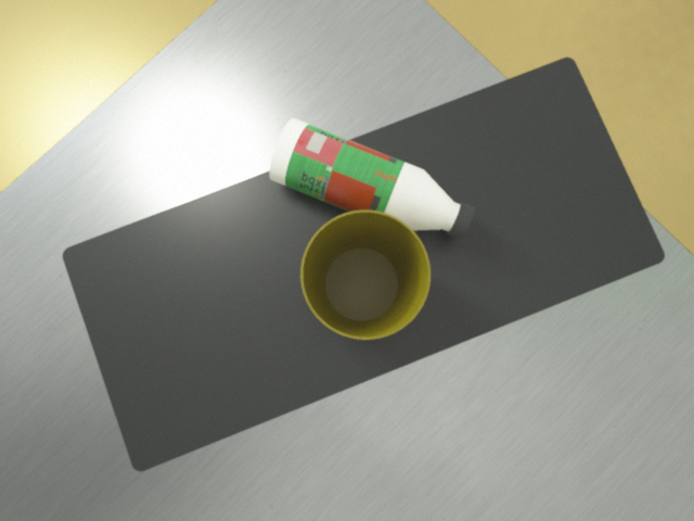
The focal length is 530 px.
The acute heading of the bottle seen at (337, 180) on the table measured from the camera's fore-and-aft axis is 67°.
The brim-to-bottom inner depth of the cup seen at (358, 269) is 10.7cm.
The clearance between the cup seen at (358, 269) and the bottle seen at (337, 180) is 1.2cm.
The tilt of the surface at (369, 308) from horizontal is 0°.
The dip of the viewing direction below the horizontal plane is 83°.
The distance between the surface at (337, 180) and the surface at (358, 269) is 9.0cm.
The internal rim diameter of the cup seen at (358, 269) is 9.2cm.
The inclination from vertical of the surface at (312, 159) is 79°.
